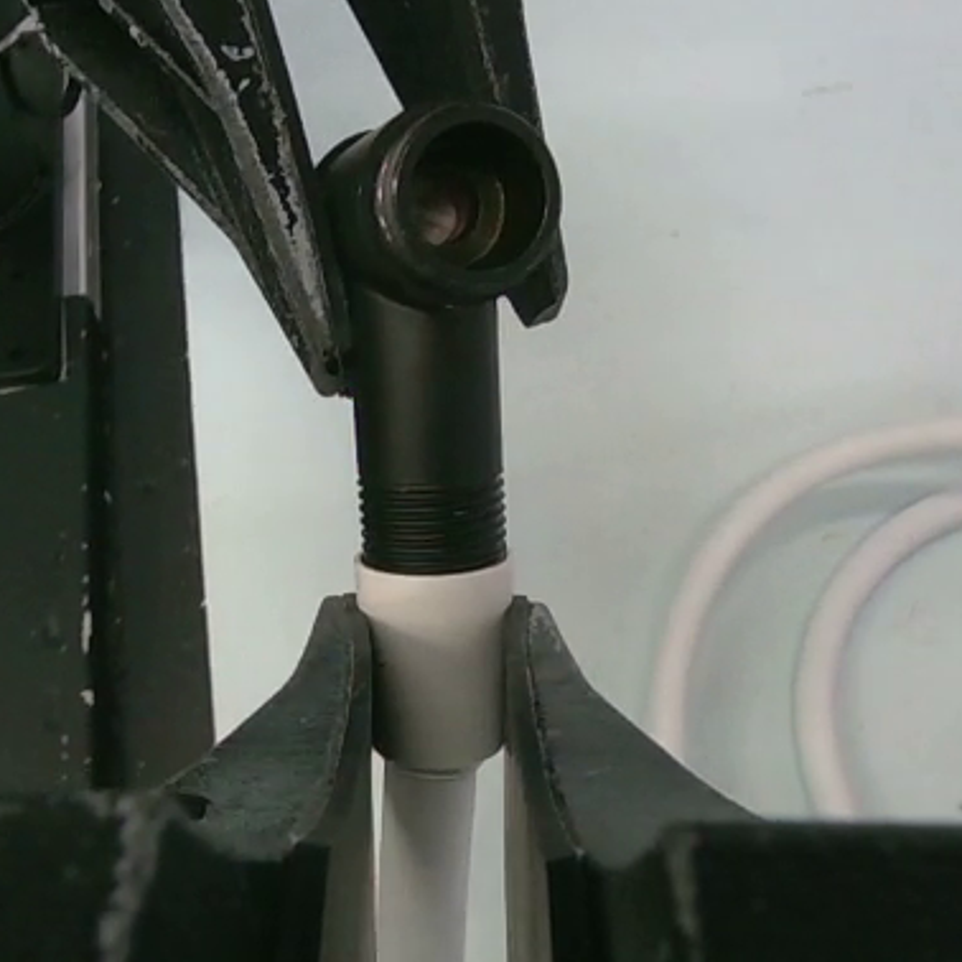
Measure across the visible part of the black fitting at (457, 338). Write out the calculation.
Physical size ≈ 5.7 cm
Opposite edges: (434, 108), (481, 566)
Size in pixels = √((481 - 434)² + (566 - 108)²) = 460 px
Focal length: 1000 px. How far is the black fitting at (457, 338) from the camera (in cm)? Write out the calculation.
Distance = focal length × physical size / size in pixels = 1000 × 5.7 / 460 = 12.4 cm
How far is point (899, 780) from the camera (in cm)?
33.5
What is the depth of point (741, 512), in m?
0.378
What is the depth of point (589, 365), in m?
0.407
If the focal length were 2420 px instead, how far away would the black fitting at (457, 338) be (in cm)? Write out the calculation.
Distance = focal length × physical size / size in pixels = 2420 × 5.7 / 460 = 30.0 cm
